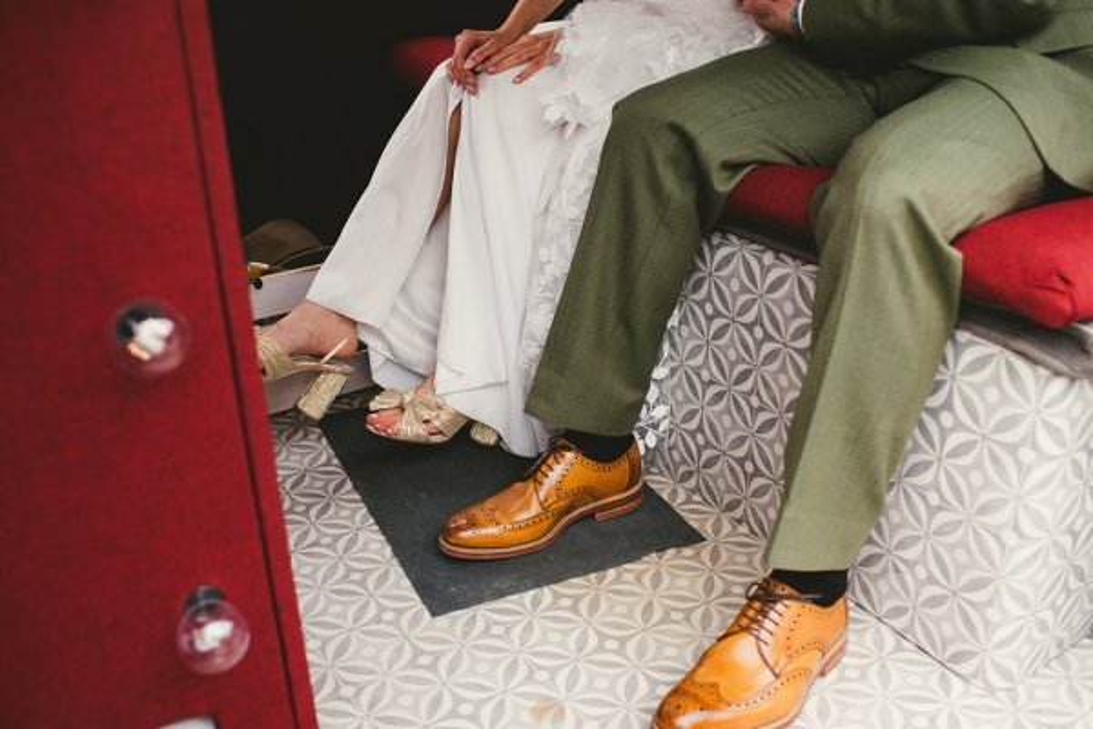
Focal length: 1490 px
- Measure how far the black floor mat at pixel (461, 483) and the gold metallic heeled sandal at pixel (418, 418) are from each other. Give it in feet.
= 0.4
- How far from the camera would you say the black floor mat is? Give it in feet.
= 7.5
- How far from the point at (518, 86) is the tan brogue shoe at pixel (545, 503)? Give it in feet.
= 2.1
